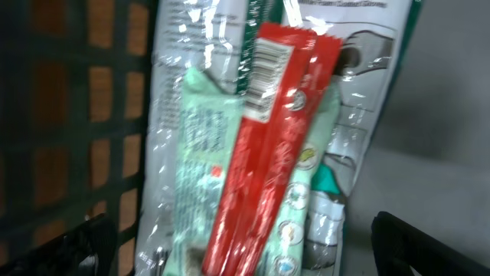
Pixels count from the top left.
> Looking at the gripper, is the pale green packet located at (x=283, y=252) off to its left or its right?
Right
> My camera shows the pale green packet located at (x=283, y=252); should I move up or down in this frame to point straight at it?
Down
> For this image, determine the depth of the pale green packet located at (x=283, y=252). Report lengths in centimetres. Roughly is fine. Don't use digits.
Twelve centimetres
